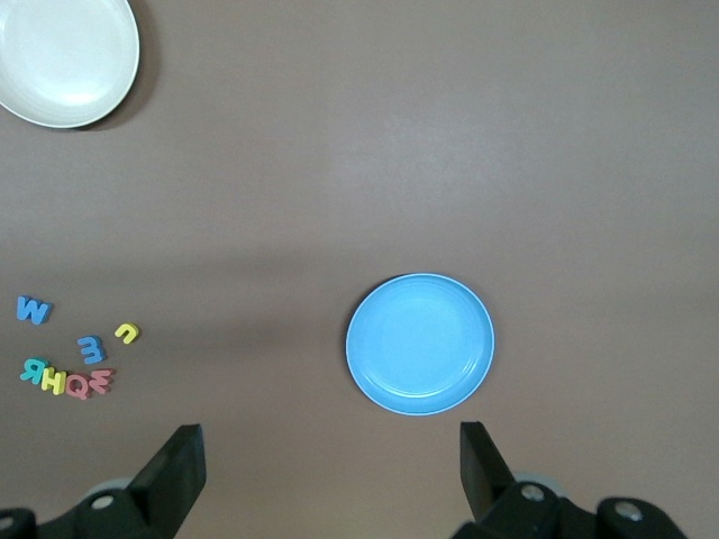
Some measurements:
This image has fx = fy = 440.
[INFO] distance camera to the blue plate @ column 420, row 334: 59.3 cm
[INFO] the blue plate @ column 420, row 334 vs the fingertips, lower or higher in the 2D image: higher
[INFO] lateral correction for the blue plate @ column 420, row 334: right
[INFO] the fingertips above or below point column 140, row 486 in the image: above
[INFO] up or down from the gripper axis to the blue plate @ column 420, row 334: down
